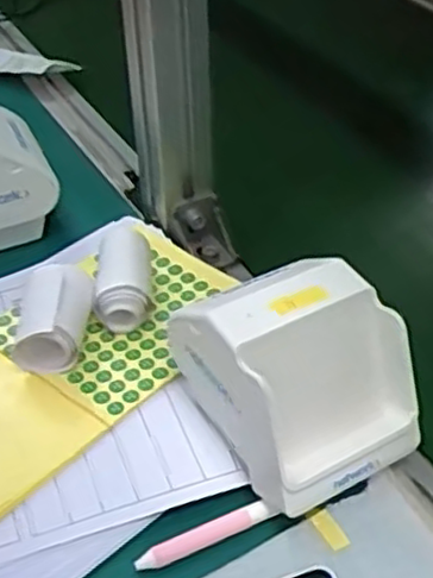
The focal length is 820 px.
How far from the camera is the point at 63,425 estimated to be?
46.5 centimetres

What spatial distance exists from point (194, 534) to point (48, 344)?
14.7cm

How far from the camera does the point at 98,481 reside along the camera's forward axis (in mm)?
438

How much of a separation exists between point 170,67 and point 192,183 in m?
0.094

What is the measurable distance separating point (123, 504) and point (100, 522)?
0.59 inches

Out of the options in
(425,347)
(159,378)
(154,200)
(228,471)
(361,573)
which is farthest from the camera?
(425,347)

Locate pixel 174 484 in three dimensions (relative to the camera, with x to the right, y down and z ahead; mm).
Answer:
(-23, 105, 440)

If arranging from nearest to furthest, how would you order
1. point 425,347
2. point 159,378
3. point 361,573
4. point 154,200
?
1. point 361,573
2. point 159,378
3. point 154,200
4. point 425,347

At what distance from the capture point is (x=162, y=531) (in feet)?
1.390

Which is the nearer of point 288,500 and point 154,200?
point 288,500

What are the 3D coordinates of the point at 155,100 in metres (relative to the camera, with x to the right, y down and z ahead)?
(-0.042, -0.127, 0.562)

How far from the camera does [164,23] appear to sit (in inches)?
20.68

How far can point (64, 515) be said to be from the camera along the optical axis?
0.422 meters

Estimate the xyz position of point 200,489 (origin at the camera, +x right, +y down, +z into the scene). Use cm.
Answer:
(-0.9, 10.8, 43.9)

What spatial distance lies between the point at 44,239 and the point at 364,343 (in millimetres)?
288

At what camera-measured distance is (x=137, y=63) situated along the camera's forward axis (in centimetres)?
53.9

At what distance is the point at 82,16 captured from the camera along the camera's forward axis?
3.192ft

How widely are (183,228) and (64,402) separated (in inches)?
6.99

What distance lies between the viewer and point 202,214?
0.597 metres

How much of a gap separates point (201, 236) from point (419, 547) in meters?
0.281

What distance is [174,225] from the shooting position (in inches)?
23.49

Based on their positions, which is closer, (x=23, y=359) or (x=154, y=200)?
(x=23, y=359)

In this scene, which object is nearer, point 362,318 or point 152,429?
point 362,318
